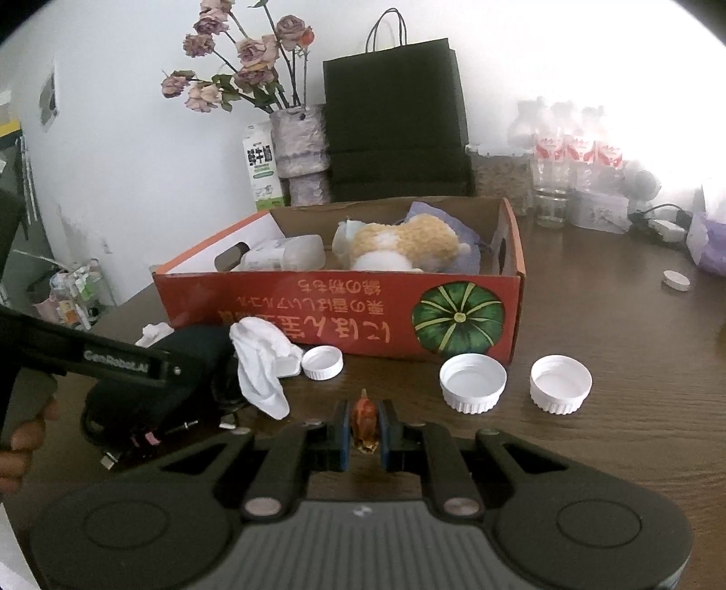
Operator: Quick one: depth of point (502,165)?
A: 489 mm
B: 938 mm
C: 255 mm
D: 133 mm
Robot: A
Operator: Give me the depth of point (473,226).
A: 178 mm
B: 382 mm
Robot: B
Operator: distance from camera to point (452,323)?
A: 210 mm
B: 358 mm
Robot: A
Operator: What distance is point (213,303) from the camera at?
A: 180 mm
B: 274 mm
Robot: B
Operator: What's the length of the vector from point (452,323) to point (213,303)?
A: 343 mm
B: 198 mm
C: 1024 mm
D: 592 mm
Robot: B
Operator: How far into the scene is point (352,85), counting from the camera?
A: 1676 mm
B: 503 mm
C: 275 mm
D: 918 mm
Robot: B
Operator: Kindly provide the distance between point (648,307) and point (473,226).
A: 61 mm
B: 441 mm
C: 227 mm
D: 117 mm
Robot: C
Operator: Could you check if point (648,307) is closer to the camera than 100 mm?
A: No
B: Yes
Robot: A
